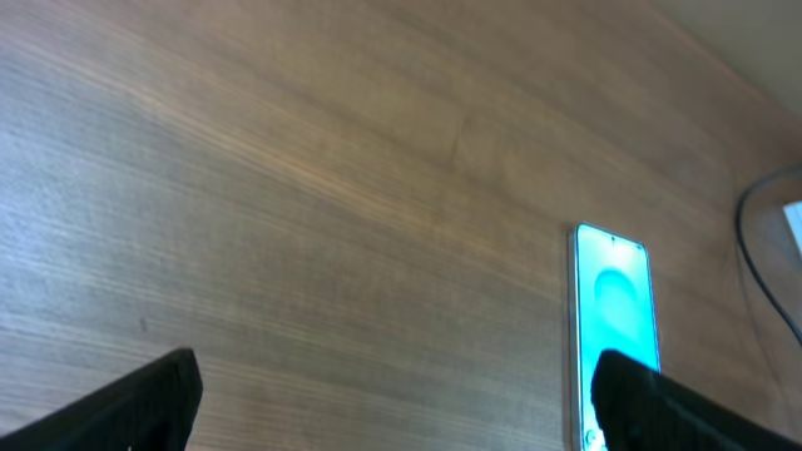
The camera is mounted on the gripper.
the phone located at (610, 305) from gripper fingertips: 8.7 in
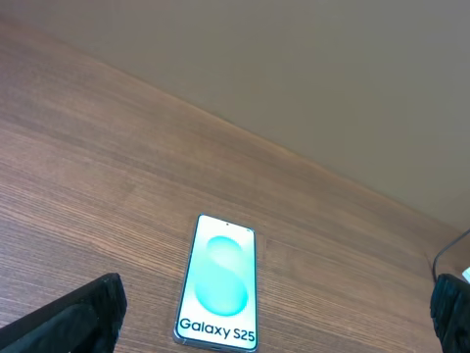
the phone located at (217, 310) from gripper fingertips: 7.9 in
